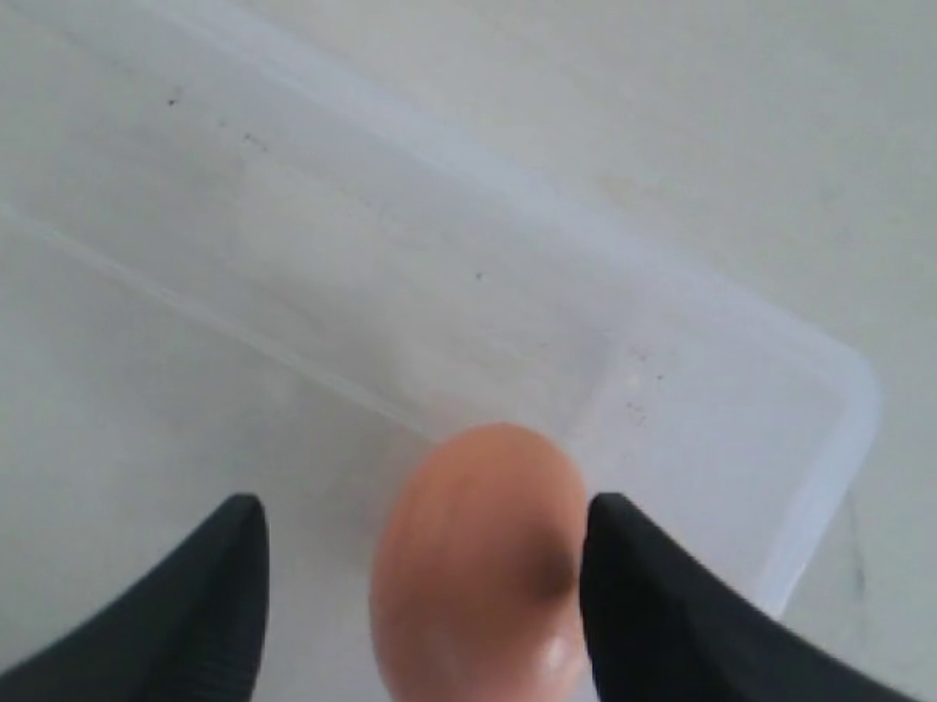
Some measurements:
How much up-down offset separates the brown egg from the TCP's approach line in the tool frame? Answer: down by 1.8 cm
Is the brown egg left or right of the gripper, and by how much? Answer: right by 0.8 cm
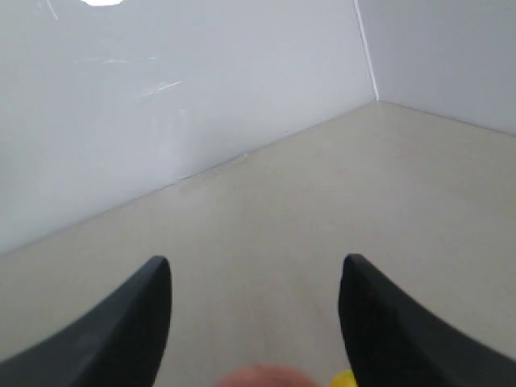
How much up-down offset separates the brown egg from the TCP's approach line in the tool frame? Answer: down by 12.3 cm
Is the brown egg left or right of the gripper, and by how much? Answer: right by 0.3 cm
